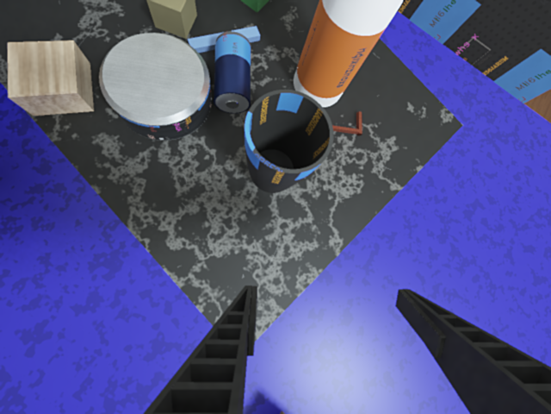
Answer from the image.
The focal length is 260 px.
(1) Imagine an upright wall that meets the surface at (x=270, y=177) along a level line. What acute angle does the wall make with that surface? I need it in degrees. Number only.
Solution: 4
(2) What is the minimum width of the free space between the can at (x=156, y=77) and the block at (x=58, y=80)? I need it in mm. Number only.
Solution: 18
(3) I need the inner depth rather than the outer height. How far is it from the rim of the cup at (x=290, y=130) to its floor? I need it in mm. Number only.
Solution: 76
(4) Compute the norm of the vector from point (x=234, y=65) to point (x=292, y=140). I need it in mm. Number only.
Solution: 81
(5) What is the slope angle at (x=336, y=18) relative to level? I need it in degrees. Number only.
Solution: 90
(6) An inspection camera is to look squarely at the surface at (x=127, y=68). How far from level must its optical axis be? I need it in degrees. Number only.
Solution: 90
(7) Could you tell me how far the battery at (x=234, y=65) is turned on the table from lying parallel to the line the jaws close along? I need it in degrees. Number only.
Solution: 88
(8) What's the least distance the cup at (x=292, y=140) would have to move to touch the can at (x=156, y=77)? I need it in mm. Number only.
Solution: 51
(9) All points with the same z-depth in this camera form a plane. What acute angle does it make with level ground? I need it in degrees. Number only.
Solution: 15
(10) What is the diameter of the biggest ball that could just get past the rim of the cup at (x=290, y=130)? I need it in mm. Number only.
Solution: 54
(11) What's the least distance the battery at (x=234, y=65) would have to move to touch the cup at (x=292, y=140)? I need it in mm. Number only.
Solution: 36
